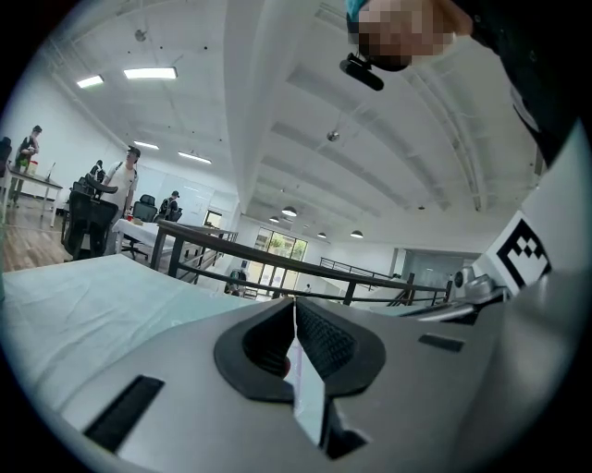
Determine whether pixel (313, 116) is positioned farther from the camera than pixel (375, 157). No.
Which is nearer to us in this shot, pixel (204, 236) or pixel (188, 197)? pixel (204, 236)
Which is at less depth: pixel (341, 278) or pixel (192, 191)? pixel (341, 278)
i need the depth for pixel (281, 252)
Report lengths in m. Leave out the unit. 5.8
